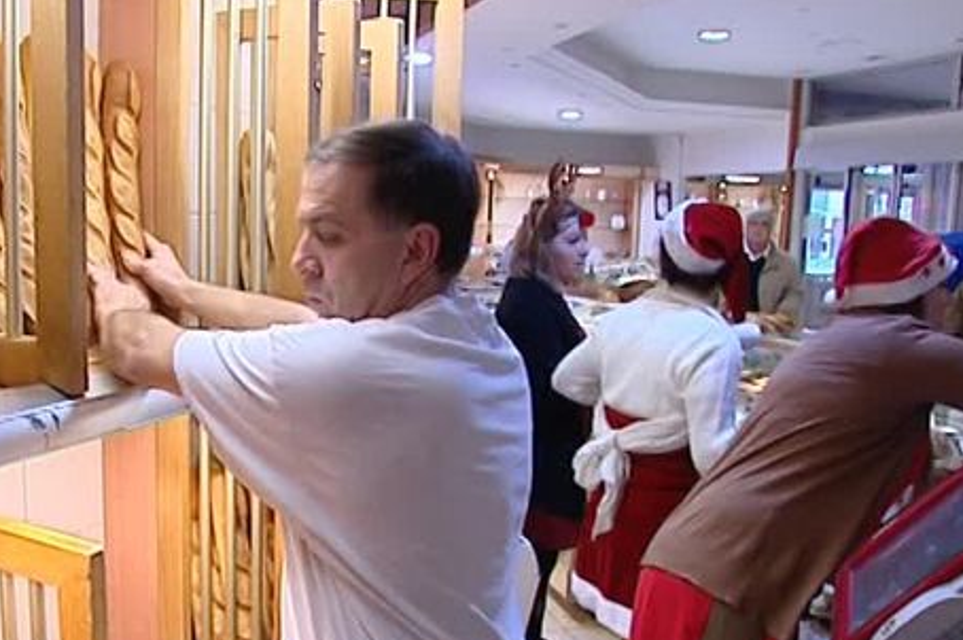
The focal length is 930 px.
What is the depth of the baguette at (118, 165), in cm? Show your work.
Opposite edges: (118, 61), (123, 269)
Actual size ≈ 26.5 cm
Size in pixels = √((123 − 118)² + (269 − 61)²) = 208 px
Depth = focal length × actual size / size in pixels = 930 × 26.5 / 208 = 118.5 cm
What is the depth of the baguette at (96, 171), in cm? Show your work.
Opposite edges: (85, 55), (100, 264)
Actual size ≈ 25.4 cm
Size in pixels = √((100 − 85)² + (264 − 55)²) = 210 px
Depth = focal length × actual size / size in pixels = 930 × 25.4 / 210 = 112.5 cm
